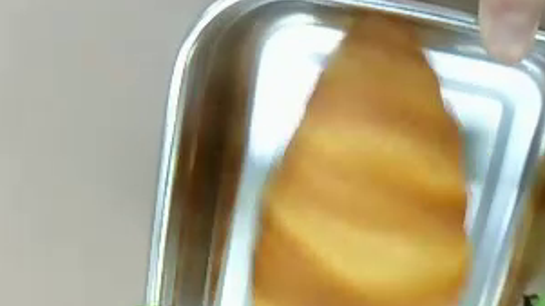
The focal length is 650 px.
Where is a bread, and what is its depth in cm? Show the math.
Location: (359, 219)
Edge pixels: (261, 219), (467, 236)
Size in the image = √((467 - 261)² + (236 - 219)²) = 207 px
Actual size ≈ 6.1 cm
Distance = focal length · actual size / size in the image = 650 · 6.1 / 207 = 19.2 cm
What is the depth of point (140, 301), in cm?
24.5
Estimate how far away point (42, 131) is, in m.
0.227
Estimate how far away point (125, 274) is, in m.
0.242
